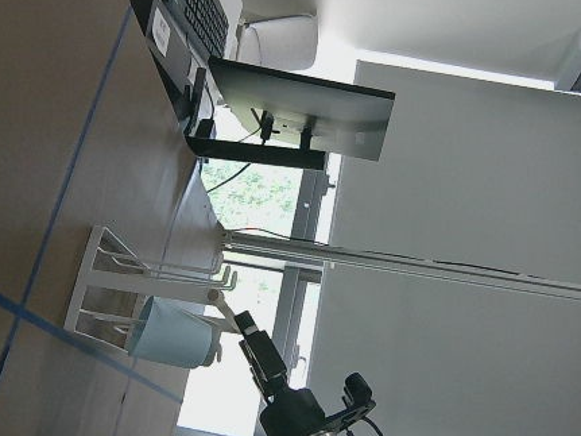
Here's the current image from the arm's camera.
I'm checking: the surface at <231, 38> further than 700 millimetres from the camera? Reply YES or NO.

YES.

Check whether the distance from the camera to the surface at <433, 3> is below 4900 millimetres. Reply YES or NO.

YES.

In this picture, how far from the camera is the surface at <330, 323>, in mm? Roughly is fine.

2555 millimetres, roughly.

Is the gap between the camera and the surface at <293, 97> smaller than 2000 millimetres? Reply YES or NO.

YES.

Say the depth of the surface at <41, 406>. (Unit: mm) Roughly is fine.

Estimated at 701 millimetres.

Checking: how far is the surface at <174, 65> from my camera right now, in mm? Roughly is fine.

Roughly 1079 millimetres from the viewpoint.

